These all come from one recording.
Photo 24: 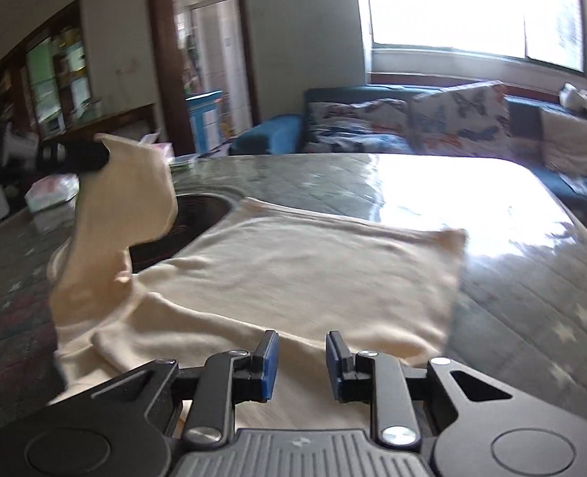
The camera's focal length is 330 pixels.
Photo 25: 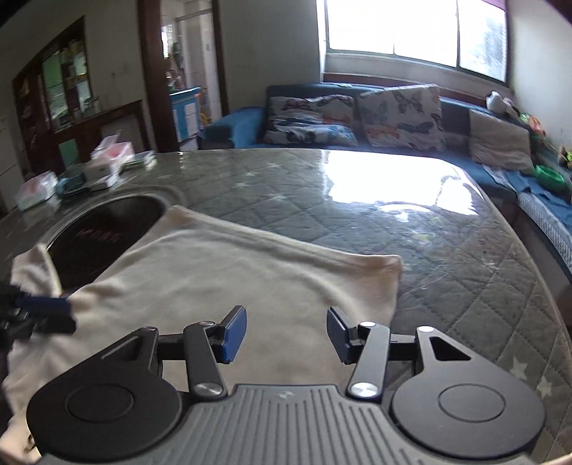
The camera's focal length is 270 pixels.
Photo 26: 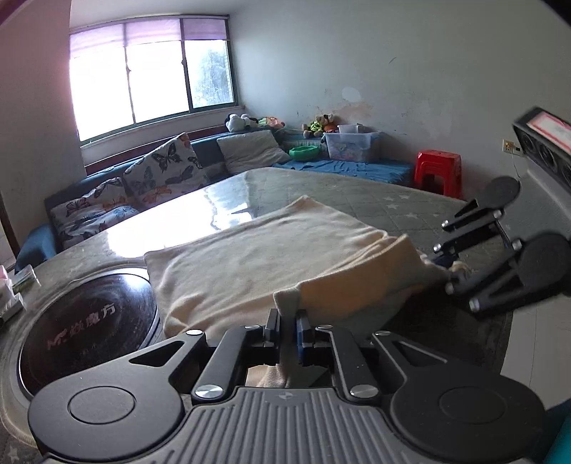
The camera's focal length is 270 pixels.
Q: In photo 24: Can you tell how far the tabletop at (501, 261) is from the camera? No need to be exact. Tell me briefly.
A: 29 cm, roughly.
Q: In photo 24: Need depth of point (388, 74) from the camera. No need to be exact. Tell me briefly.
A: The depth is 220 cm.
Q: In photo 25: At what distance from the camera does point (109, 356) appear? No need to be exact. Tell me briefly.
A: 6 cm, roughly.
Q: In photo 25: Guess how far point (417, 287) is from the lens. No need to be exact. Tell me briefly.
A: About 22 cm.
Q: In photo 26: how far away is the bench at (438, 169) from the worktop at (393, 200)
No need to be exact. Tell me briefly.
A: About 140 cm, straight-line.
